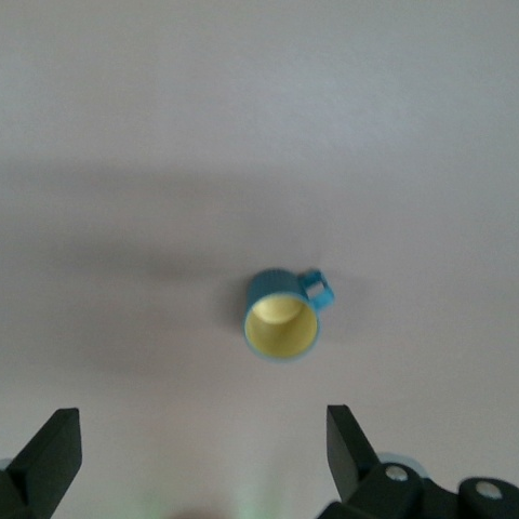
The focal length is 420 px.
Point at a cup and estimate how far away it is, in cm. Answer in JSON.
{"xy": [268, 313], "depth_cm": 54.2}
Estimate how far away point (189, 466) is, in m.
0.630
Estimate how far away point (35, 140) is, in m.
0.499
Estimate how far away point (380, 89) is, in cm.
46.2
